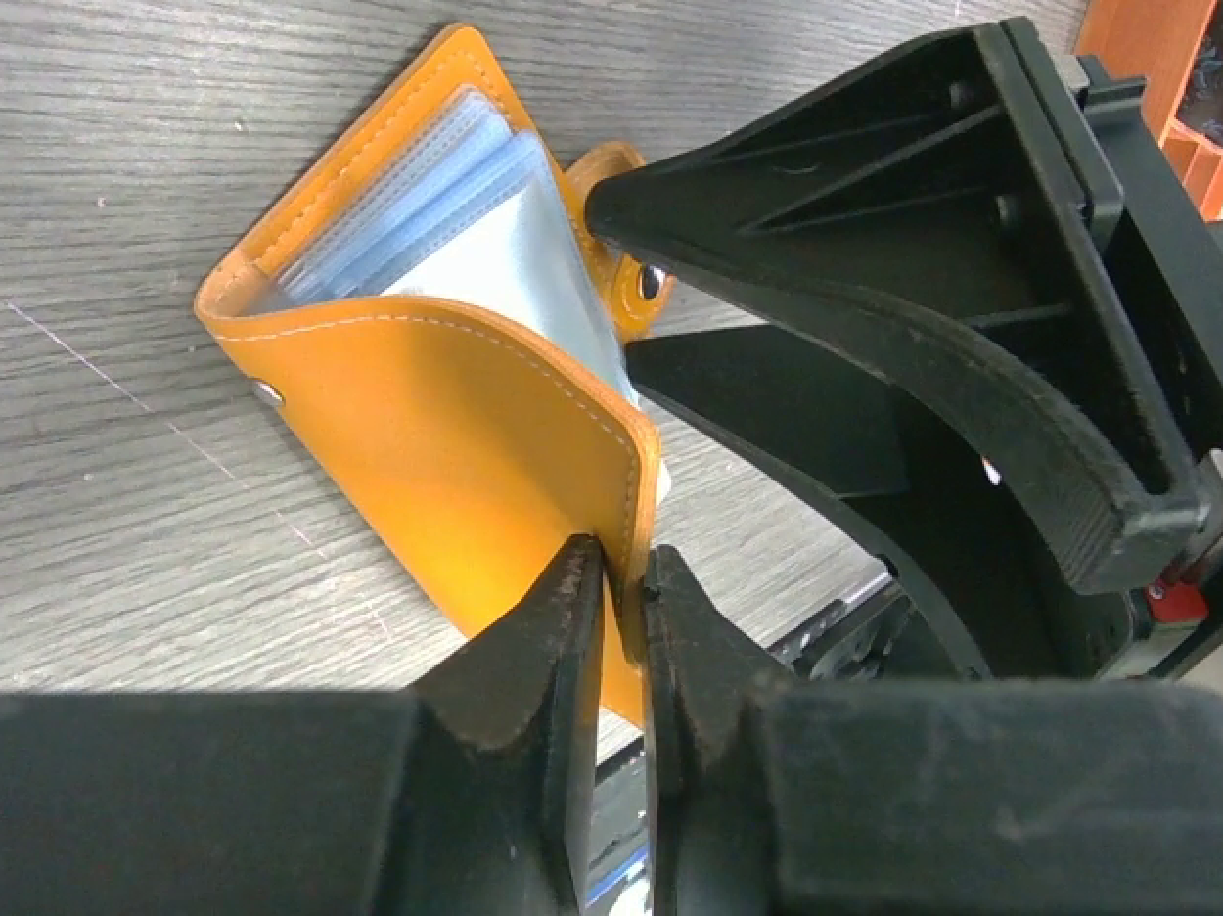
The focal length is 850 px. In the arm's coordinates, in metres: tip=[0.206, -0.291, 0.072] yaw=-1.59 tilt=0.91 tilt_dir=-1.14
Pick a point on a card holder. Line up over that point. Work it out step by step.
Card holder: at (482, 447)
Where the gripper would land: (414, 445)
Offset right in the picture ≈ -0.015 m (measured in the arm's xy plane; from this camera angle, the point appears right of the landing spot)
Offset up in the picture ≈ 0.022 m
Picture right, in the arm's axes = (cos(yaw), sin(yaw)) = (cos(-1.59), sin(-1.59)) = (-0.019, -1.000)
Picture up, in the arm's axes = (-sin(yaw), cos(yaw)) = (1.000, -0.019)
Move = offset right * picture right + offset up * picture up = -0.015 * (-0.019, -1.000) + 0.022 * (1.000, -0.019) = (0.022, 0.015) m
Goal = tip + move = (0.206, -0.291) + (0.022, 0.015) = (0.228, -0.276) m
Length of the move = sqrt(0.022^2 + 0.015^2) = 0.027 m
Lined up already (within 0.02 m)? 0.027 >= 0.02, so no
